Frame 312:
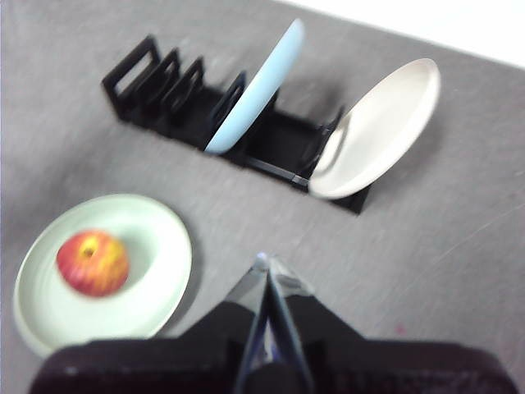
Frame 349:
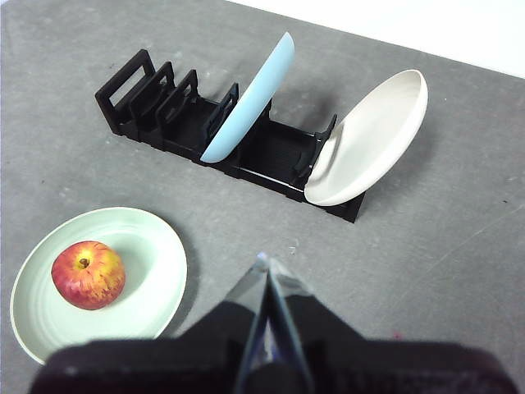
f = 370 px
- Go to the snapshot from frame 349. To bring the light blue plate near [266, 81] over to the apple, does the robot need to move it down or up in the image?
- Down.
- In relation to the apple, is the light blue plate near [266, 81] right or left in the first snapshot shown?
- Right.
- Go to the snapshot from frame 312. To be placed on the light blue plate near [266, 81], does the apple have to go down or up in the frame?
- Up.
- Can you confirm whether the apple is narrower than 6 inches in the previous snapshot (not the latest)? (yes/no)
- Yes.
